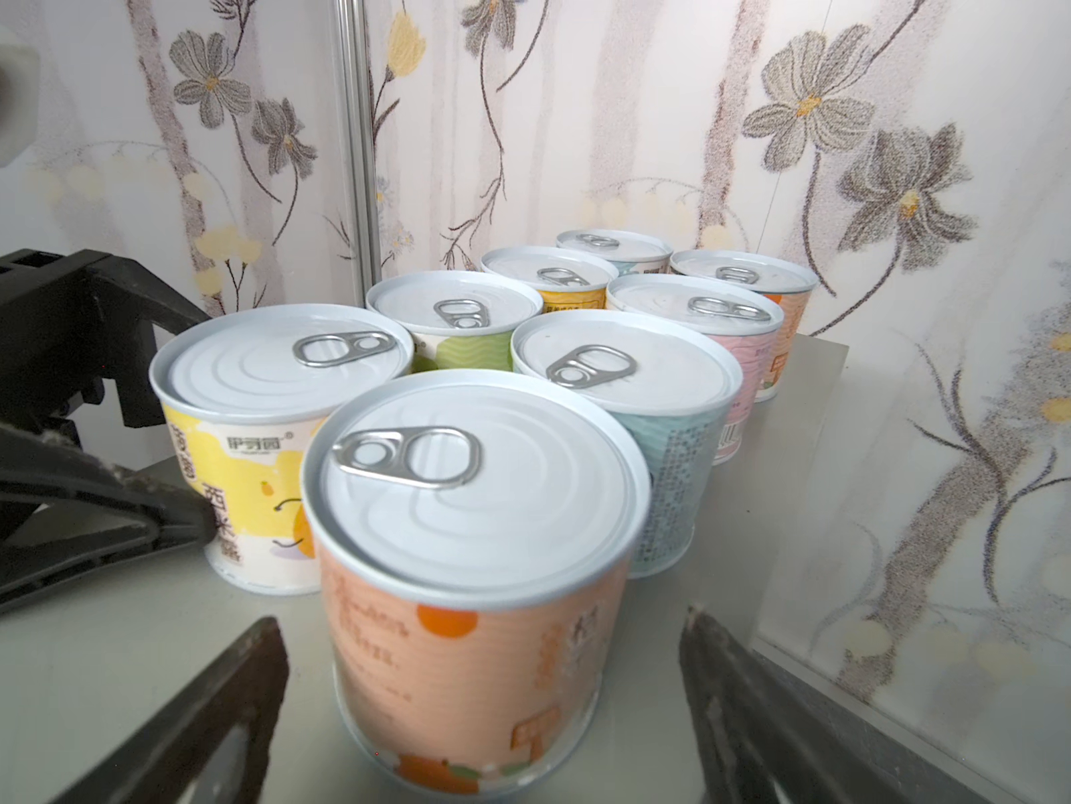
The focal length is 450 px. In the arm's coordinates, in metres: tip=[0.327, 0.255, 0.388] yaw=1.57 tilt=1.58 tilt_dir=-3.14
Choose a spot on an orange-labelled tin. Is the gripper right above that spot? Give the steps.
Orange-labelled tin: pixel (469, 514)
Where the gripper would land: (477, 645)
Error right in the picture ~ -0.002 m
Error up in the picture ~ 0.008 m
Picture right, in the arm's axes = (cos(yaw), sin(yaw)) = (cos(1.57), sin(1.57)) = (0.001, 1.000)
Picture up, in the arm's axes = (-sin(yaw), cos(yaw)) = (-1.000, 0.001)
Move = error right * picture right + error up * picture up = -0.002 * (0.001, 1.000) + 0.008 * (-1.000, 0.001) = (-0.008, -0.002) m
Goal = tip + move = (0.327, 0.255) + (-0.008, -0.002) = (0.319, 0.253) m
Distance to move = sqrt((-0.008)**2 + (-0.002)**2) = 0.008 m
Lined up (within 0.02 m)? 0.008 < 0.02, so yes
